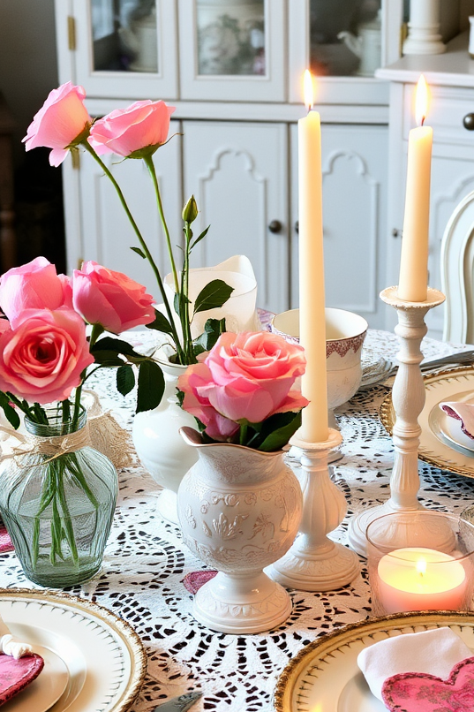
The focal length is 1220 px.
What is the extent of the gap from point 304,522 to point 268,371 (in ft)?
0.84

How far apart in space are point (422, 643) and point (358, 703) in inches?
2.9

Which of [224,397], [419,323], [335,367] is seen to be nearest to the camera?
[224,397]

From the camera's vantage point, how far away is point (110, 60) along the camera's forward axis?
305 centimetres

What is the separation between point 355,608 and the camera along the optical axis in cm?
110

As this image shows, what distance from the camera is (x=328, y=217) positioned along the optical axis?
3.06m

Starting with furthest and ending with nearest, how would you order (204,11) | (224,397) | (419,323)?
(204,11) → (419,323) → (224,397)

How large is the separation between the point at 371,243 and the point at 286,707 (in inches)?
87.0

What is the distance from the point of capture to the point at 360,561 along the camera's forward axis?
3.87 ft

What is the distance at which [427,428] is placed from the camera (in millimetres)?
1424

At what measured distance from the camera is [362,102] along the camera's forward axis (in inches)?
116

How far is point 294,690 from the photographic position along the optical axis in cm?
94

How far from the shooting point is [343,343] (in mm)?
1323

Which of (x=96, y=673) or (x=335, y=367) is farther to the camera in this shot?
(x=335, y=367)

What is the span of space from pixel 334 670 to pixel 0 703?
10.3 inches

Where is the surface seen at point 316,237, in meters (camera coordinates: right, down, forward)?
(0.07, -0.10, 1.07)

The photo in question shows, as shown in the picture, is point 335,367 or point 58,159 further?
point 335,367

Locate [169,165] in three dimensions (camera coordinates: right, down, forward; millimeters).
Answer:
(-172, -481, 3085)

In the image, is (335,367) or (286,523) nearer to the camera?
(286,523)

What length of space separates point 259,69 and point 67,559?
206 centimetres

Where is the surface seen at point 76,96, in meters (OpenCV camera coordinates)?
(-0.14, -0.23, 1.07)

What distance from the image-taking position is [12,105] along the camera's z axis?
3609 millimetres

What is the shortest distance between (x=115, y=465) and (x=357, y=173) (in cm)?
176
